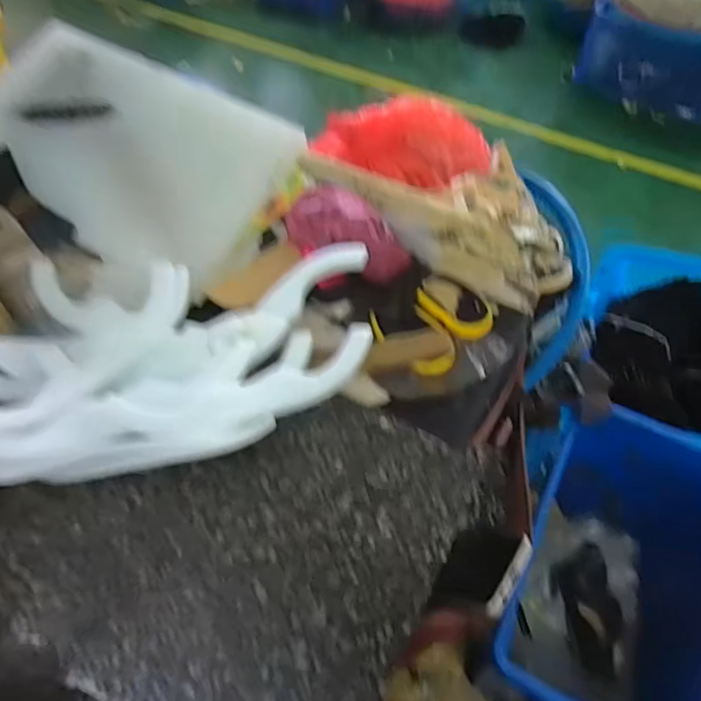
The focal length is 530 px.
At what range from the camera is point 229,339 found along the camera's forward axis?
1.387ft

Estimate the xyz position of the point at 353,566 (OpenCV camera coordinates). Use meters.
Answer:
(0.003, 0.148, 0.379)

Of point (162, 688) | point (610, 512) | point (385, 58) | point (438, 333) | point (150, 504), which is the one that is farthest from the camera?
point (385, 58)

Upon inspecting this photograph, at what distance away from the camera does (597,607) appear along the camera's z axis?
0.907m

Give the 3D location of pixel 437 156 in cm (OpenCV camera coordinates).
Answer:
(11.6, -25.9, 68.1)

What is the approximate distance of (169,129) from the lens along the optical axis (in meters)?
0.502

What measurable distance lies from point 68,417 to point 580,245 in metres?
0.642

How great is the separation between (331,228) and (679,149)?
70.04 inches

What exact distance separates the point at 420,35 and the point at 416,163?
5.995ft

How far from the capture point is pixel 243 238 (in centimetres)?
49.2

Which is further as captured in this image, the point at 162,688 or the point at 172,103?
the point at 172,103

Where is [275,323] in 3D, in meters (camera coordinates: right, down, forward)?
(-0.059, -0.023, 0.428)

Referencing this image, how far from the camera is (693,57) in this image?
5.189 ft

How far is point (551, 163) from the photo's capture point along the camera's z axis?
1.687 meters

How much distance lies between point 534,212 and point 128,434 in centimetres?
54.9

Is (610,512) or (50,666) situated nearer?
(50,666)

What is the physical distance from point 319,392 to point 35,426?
19.7 cm

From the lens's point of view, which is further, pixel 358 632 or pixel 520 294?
pixel 520 294

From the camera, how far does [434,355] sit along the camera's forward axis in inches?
18.51

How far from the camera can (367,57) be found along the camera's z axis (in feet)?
7.125

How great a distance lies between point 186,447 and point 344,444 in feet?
0.386

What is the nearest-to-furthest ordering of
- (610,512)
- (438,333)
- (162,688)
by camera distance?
(162,688), (438,333), (610,512)

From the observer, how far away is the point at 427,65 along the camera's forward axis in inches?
81.60
